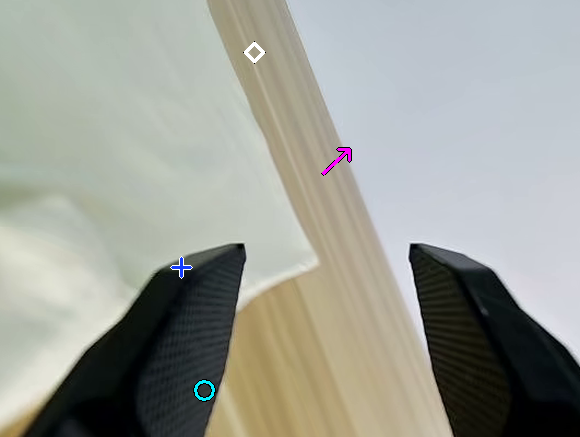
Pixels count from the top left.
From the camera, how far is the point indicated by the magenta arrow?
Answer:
557 mm
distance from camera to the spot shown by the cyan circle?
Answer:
74 mm
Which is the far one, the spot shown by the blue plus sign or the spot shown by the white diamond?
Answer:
the spot shown by the white diamond
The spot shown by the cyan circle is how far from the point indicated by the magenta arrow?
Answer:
521 mm
